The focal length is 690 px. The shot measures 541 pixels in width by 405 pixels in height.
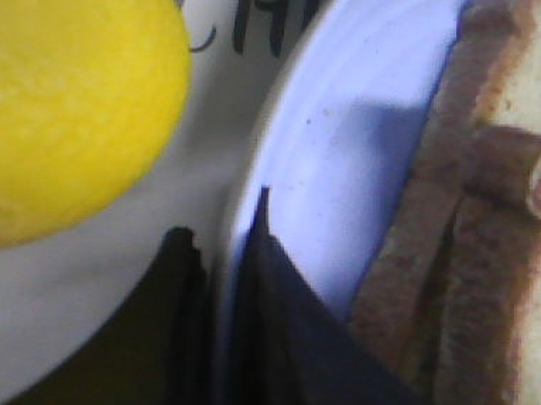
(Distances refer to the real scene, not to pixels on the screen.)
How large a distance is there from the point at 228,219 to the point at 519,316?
57mm

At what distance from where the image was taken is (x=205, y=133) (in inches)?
6.21

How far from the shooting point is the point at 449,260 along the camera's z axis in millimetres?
154

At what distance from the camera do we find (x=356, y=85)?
6.75 inches

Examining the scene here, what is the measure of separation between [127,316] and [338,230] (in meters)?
0.089

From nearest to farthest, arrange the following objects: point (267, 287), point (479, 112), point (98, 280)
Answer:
point (267, 287) → point (98, 280) → point (479, 112)

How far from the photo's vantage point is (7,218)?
0.088m

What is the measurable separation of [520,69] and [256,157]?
0.080 metres

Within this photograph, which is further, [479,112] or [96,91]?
[479,112]

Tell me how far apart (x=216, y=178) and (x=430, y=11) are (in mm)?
72

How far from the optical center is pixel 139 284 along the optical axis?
0.335 feet

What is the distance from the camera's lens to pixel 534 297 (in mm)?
134

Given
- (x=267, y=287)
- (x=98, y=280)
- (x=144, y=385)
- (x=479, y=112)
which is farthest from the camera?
(x=479, y=112)

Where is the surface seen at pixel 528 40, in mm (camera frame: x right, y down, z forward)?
(61, -38, 165)

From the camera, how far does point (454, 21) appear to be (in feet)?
0.603

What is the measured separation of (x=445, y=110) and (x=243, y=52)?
5.2cm

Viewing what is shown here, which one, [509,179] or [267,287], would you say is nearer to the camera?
[267,287]

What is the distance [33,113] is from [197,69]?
0.078 meters

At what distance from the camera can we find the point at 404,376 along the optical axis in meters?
0.152

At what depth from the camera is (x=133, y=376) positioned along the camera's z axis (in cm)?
7.6

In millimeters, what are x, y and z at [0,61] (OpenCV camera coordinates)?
(-32, -17, 79)

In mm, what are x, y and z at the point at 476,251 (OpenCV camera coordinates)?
(42, 10, 149)

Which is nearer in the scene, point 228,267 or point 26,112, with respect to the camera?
point 26,112
